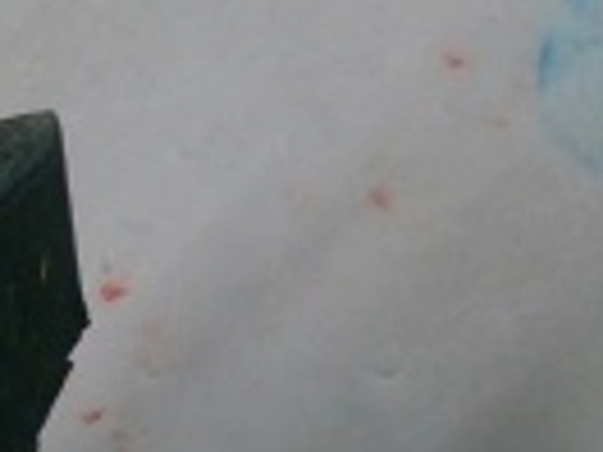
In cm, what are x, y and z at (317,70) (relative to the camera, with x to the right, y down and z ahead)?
(0.3, -2.7, 17.7)

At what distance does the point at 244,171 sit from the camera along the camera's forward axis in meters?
0.170

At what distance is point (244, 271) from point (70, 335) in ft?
0.165

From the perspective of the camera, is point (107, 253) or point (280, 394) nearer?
point (280, 394)

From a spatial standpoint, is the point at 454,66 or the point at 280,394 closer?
the point at 280,394

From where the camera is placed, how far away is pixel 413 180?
6.35 inches

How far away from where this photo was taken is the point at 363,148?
16.7 centimetres

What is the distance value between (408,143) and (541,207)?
25 mm

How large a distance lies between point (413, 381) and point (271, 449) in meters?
0.023

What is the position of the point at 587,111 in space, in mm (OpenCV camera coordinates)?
(47, -19, 159)

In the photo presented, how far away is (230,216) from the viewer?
0.166m

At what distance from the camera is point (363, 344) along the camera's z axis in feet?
0.489

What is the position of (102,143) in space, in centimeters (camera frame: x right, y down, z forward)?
(-3.5, -1.5, 18.0)

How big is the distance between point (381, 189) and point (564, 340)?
39 mm

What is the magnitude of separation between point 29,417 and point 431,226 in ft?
0.251

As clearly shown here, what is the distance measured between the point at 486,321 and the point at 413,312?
0.011 metres

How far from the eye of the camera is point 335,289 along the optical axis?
15.5 centimetres

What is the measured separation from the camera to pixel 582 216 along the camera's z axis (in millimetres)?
151

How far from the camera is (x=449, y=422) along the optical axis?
5.52 inches

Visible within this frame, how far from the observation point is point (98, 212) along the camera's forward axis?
17.3 cm
